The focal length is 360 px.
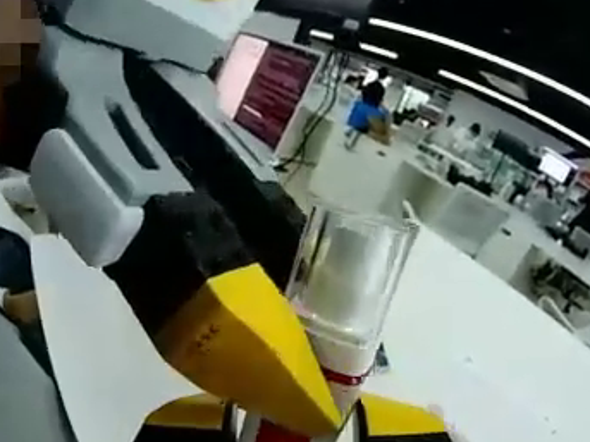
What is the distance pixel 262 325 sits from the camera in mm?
76

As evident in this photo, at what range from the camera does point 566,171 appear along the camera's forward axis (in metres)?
4.128

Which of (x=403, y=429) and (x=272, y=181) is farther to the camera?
(x=272, y=181)

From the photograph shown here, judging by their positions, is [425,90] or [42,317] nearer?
[42,317]

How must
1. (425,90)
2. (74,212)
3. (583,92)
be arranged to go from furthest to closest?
(425,90) → (583,92) → (74,212)

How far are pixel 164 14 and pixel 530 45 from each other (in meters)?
5.013

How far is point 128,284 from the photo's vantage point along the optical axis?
0.081 meters

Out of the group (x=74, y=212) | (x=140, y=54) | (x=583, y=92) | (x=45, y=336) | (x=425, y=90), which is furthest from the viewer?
(x=425, y=90)

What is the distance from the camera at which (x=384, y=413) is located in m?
0.090

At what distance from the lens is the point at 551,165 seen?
426.1cm

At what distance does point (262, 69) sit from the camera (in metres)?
0.792

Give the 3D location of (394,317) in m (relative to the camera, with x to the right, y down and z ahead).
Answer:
(0.185, 0.179, 0.640)

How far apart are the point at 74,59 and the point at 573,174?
5736 mm

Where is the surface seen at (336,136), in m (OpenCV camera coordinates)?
(0.368, -0.754, 3.176)

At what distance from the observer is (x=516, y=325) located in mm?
785

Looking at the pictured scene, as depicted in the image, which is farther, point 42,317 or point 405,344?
point 405,344

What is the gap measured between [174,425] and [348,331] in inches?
2.05

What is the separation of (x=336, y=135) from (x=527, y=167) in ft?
11.751

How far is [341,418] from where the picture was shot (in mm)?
89

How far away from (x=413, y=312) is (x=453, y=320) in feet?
0.345

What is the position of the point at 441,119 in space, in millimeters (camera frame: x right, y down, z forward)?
(2401, -1682, 5489)

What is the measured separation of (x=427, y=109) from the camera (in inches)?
217.71

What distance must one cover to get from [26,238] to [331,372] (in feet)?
2.738
